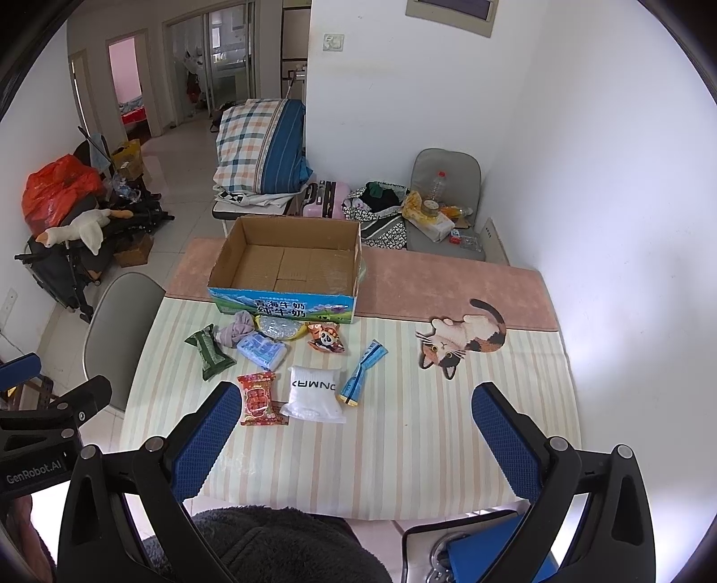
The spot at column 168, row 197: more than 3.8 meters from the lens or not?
no
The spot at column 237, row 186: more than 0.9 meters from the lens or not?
yes
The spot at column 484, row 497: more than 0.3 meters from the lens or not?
yes
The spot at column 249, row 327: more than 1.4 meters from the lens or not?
no
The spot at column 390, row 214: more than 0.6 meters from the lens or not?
yes
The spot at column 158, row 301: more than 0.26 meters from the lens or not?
yes
